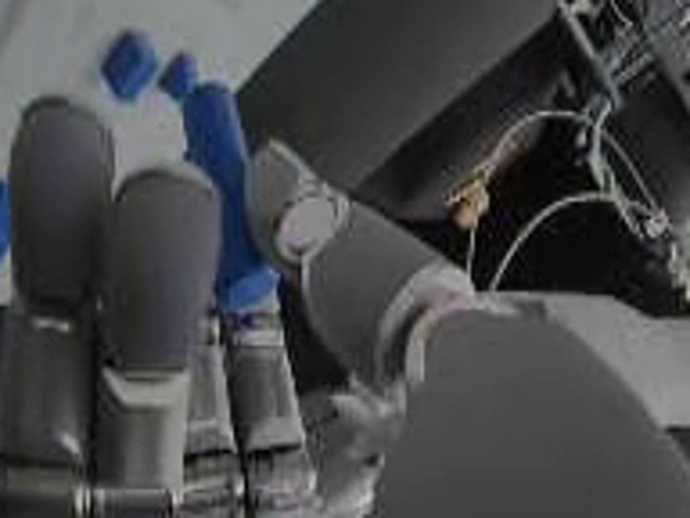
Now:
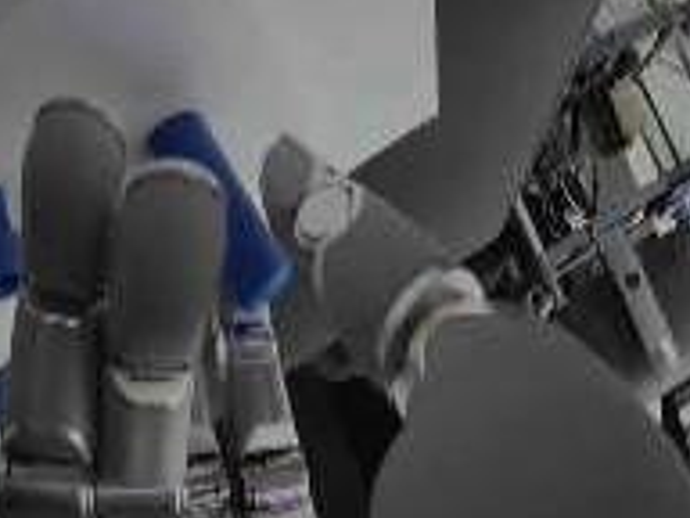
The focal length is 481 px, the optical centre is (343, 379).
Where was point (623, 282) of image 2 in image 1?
[679, 80]
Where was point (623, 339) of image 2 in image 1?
[685, 139]
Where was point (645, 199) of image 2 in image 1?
out of view
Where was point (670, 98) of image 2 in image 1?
out of view
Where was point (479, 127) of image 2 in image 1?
out of view
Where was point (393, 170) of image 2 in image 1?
out of view
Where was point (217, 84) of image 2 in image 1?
out of view
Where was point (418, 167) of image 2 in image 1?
out of view
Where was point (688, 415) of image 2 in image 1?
out of view
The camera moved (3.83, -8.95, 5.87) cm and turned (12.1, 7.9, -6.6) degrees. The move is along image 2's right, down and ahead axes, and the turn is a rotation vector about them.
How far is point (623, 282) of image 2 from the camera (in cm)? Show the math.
Match in image 1: (679, 80)
Lens distortion: too large to triangulate
Depth by eye ≈ 109.0 cm
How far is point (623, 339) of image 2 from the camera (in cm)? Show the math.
Match in image 1: (685, 139)
Lens distortion: too large to triangulate
Depth by eye ≈ 115.4 cm
